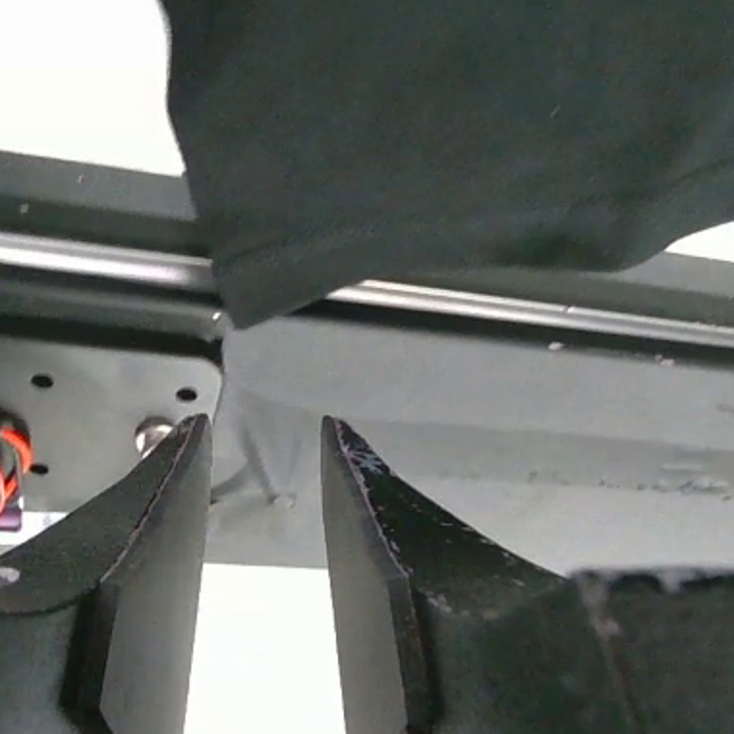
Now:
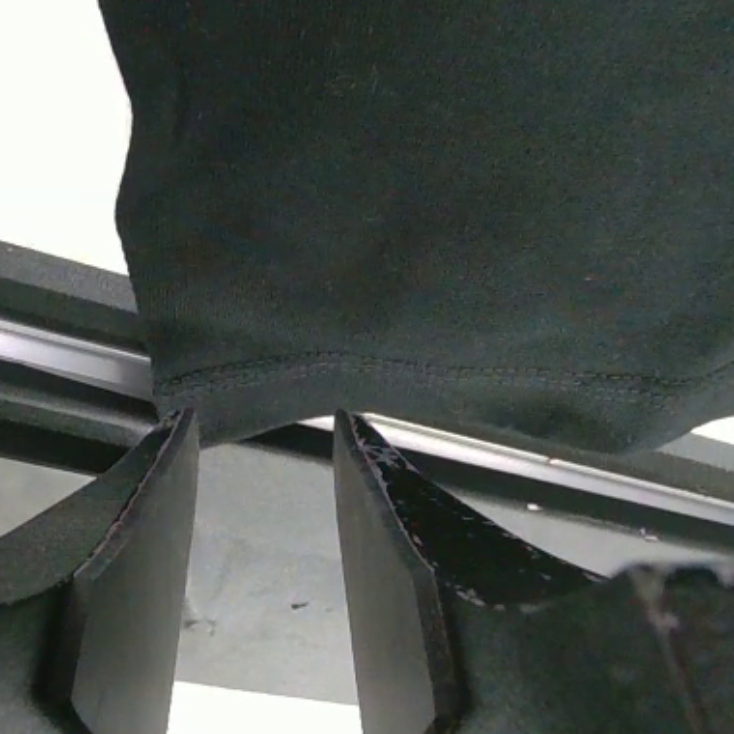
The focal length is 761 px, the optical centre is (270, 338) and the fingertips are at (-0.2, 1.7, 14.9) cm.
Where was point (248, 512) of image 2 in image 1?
[307, 383]
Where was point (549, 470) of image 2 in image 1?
[567, 317]
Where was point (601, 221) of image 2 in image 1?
[556, 58]
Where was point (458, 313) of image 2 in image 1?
[452, 162]
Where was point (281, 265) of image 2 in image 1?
[300, 143]
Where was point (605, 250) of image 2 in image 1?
[565, 83]
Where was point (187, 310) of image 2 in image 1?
[233, 196]
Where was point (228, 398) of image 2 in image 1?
[276, 274]
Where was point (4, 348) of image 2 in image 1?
[88, 265]
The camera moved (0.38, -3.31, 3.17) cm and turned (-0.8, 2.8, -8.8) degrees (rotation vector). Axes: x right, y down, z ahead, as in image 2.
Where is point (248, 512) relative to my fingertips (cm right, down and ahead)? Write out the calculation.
Match in image 1: (307, 383)
Lens distortion: small
Without the rotation = (307, 383) rotated by (0.8, -2.8, 8.8) degrees = (263, 375)
Disparity in y = 375 - 512 = -137 px
Pixels from centre = 375 - 338 = 37 px
Depth = (focal length × move down - pixels from centre × move ahead) / disparity = (761 × (-3.31) - 37 × 3.17) / (-137) = (-2518.91 - 117.29) / (-137) = -2636.2 / (-137) = 19.2 cm
Right of the camera = (x - centre x) × depth / focal length = (248 - 270) × 19.2 / 761 = -0.6 cm
Down from the camera = (y - centre y) × depth / focal length = (512 - 338) × 19.2 / 761 = 4.4 cm
From the fingertips = (right, down, depth) - fingertips = (-0.6, 4.4, 19.2) - (-0.2, 1.7, 14.9) = (-0.4, 2.7, 4.3) cm
Between the fingers? no
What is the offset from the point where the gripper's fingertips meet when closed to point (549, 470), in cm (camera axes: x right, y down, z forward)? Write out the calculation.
Match in image 1: (567, 317)
Lens distortion: small
Without the rotation = (567, 317) rotated by (0.8, -2.8, 8.8) degrees = (526, 349)
Disparity in y = 349 - 470 = -121 px
Pixels from centre = 349 - 338 = 11 px
Depth = (focal length × move down - pixels from centre × move ahead) / disparity = (761 × (-3.31) - 11 × 3.17) / (-121) = (-2518.91 - 34.87) / (-121) = -2553.78 / (-121) = 21.1 cm
Right of the camera = (x - centre x) × depth / focal length = (549 - 270) × 21.1 / 761 = 7.7 cm
Down from the camera = (y - centre y) × depth / focal length = (470 - 338) × 21.1 / 761 = 3.7 cm
From the fingertips = (right, down, depth) - fingertips = (7.7, 3.7, 21.1) - (-0.2, 1.7, 14.9) = (7.9, 2.0, 6.2) cm
Between the fingers? no
